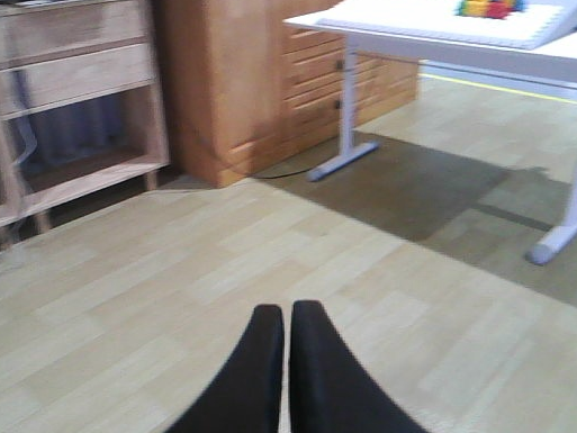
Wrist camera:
From where the camera is, is the point at (442, 350) the more distant one compared to the point at (272, 167)? nope
depth check: the point at (243, 370) vs the point at (100, 65), which is farther the point at (100, 65)
Let me know the depth of the point at (331, 253). [cm] Round it. 182 centimeters
Tell me the distance from the viewpoint to the point at (62, 0). [cm] Round it. 171 centimeters
How far is the point at (573, 39) from where the picture was taken, in cm? Round it. 158 centimeters
